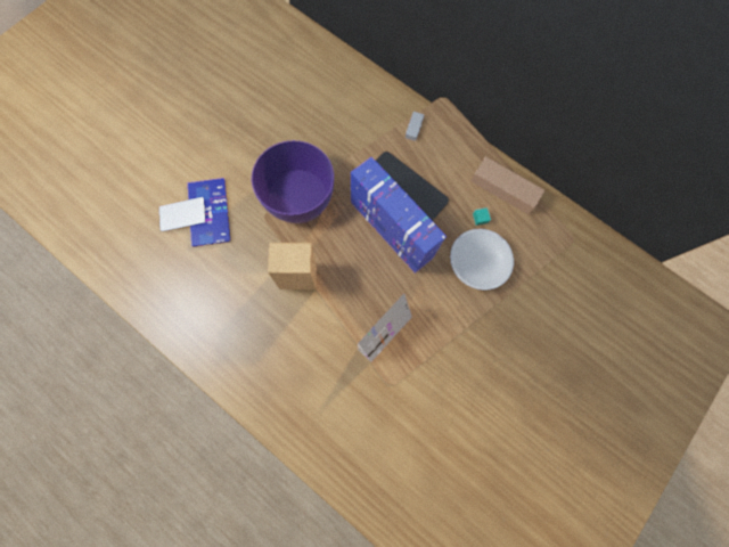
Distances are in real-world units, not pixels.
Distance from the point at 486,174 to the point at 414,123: 16 centimeters
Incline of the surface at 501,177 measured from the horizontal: 0 degrees
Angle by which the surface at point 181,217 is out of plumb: 81 degrees
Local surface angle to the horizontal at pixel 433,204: 0 degrees
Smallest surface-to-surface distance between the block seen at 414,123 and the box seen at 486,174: 12 centimeters
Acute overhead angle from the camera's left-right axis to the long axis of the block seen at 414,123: 72 degrees
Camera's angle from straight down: 15 degrees
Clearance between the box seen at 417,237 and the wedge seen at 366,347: 6 centimeters
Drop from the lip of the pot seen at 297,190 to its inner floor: 7 centimeters
